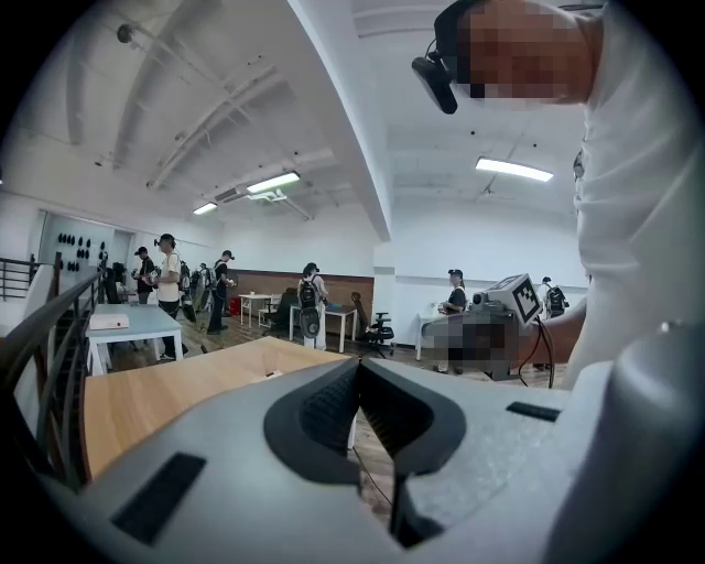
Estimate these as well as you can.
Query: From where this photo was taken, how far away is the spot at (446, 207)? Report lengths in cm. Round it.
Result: approximately 303 cm
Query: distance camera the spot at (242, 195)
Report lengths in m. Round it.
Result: approximately 2.73 m
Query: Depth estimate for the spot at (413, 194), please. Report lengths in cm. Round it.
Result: approximately 311 cm
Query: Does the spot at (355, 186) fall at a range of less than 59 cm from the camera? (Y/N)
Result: N
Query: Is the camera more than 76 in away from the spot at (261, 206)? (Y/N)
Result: Y
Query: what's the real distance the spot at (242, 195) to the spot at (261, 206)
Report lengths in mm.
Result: approximately 1265 mm
